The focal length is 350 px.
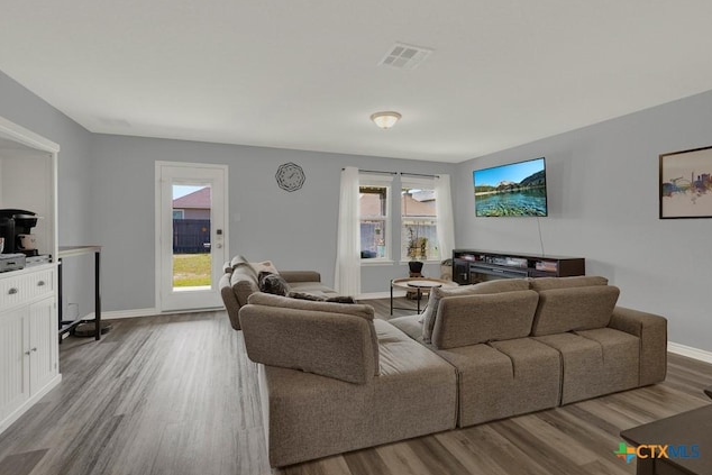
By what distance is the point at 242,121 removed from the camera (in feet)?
13.3

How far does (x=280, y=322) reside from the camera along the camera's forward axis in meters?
1.83

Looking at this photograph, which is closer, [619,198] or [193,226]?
[619,198]

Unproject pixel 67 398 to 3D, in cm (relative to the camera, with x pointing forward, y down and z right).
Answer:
(248, 113, -204)

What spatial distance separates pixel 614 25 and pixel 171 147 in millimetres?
4926

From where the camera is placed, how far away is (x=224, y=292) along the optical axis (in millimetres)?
2773

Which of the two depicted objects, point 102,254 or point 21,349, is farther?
point 102,254

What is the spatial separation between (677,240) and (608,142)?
130 cm

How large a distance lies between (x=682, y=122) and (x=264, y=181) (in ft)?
16.1

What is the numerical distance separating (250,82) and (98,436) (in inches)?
107

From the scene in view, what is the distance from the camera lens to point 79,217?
4.17 m

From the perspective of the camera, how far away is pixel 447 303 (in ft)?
7.00

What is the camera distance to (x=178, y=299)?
4.91 metres

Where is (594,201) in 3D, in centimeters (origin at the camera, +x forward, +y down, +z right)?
(416, -43, 285)

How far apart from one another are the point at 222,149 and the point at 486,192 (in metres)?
4.06

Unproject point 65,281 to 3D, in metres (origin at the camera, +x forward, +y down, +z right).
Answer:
(3.81, 0.48, -3.15)

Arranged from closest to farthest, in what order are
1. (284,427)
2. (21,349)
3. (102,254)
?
(284,427) → (21,349) → (102,254)

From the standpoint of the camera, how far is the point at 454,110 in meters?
3.70

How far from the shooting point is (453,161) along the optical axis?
253 inches

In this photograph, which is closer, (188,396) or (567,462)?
(567,462)

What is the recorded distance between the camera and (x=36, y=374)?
7.92 ft

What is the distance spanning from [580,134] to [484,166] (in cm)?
173

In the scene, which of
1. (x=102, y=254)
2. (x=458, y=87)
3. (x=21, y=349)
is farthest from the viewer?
(x=102, y=254)
